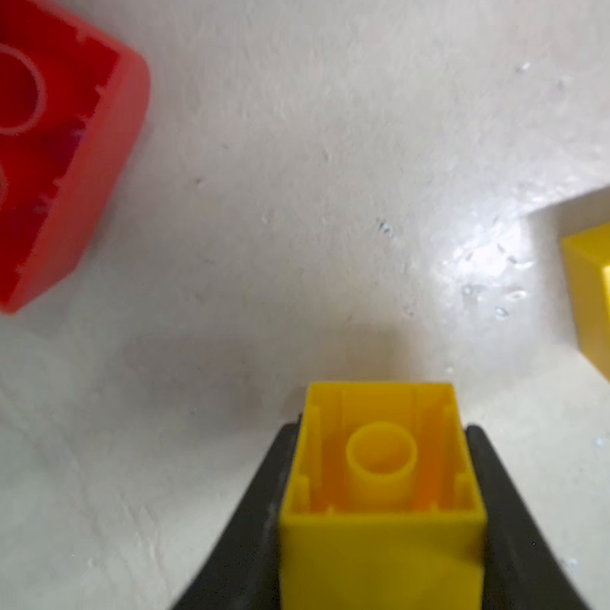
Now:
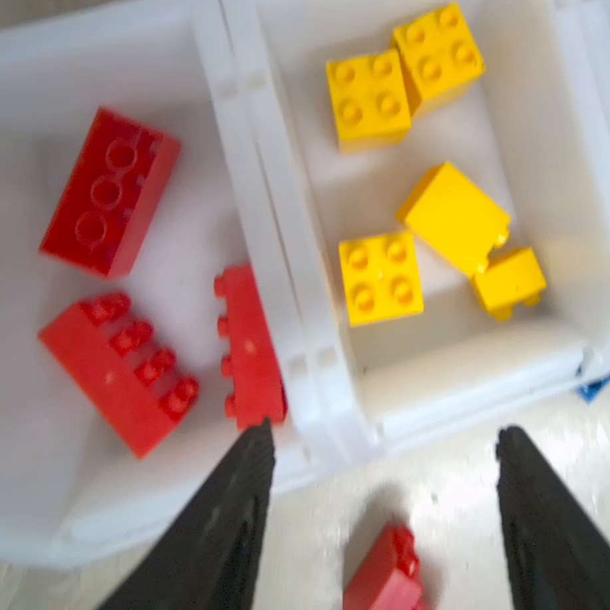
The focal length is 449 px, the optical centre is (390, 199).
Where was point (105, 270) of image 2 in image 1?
out of view
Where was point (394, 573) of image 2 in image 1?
out of view
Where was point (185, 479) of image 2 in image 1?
out of view
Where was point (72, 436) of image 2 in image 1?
out of view
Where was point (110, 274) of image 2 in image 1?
out of view
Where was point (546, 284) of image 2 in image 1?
out of view
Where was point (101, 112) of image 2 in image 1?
out of view
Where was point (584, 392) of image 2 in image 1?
out of view
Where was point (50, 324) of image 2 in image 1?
out of view
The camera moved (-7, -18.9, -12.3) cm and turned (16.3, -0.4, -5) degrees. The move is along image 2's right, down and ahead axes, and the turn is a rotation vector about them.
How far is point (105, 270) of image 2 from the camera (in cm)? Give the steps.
Same point in image 1: out of view, so can't triangulate
Depth by eye: about 19.1 cm
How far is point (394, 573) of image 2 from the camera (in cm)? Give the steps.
Same point in image 1: out of view, so can't triangulate
Depth by eye: about 19.1 cm
